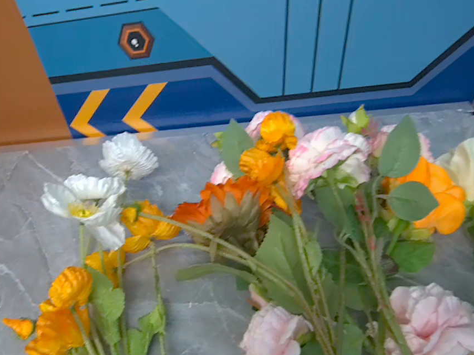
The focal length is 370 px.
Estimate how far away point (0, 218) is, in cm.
46.4
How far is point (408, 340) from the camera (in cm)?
25.8
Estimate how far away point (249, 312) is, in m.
0.33
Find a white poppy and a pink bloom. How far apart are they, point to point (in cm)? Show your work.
White poppy: pixel (87, 200), depth ≈ 32.9 cm
Pink bloom: pixel (268, 343), depth ≈ 26.0 cm
Difference in the image plane ≈ 17.3 cm
Depth difference = 32.9 − 26.0 = 6.9 cm
Total distance = √(difference in the image plane² + depth difference²) = √(17.3² + 6.9²) = 18.6 cm
